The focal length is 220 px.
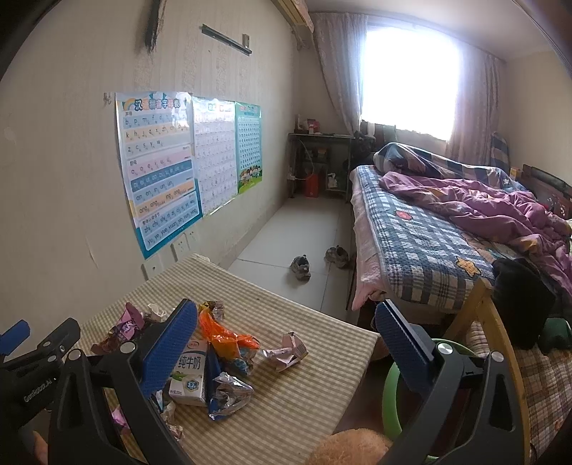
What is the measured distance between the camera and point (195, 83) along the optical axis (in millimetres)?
715

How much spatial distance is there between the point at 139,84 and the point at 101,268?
2.001 ft

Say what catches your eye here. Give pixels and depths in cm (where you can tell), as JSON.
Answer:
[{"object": "bed", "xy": [429, 236], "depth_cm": 64.3}, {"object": "green-rimmed bin", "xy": [391, 386], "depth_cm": 23.9}, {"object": "lone pink wrapper", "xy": [286, 352], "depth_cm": 31.5}, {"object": "foil bag", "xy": [229, 393], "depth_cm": 26.3}, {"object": "wooden chair", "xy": [479, 315]}, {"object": "carton", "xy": [190, 372], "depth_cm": 26.6}]

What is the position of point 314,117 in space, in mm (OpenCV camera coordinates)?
(331, -1505, 2348)

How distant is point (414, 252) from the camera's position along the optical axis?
20.80 inches

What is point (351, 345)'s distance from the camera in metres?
0.36

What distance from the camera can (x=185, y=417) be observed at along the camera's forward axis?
225 millimetres

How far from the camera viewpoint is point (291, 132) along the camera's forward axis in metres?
2.26

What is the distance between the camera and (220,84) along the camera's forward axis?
0.89 m

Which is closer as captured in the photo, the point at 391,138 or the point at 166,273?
the point at 166,273

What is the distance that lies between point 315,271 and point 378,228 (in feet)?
2.14

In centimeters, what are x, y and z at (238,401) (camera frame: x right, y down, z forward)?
(-7.1, 23.6, 25.6)

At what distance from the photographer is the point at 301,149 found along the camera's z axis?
237.5cm

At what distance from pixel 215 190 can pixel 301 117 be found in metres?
1.88

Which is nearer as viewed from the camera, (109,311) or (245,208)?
(109,311)

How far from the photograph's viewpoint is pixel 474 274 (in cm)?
44.9

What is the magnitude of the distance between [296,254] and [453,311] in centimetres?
108.3

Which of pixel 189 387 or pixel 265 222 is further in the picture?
pixel 265 222
